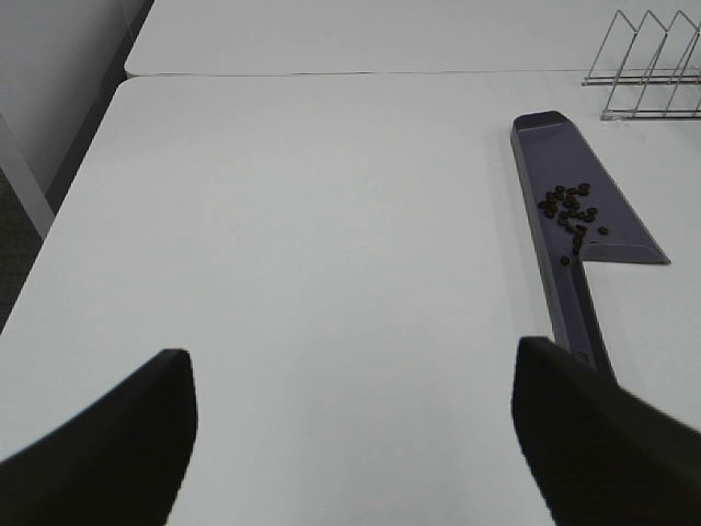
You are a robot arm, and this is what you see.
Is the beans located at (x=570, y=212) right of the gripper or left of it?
Right.
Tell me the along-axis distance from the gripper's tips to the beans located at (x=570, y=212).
13.8 in.
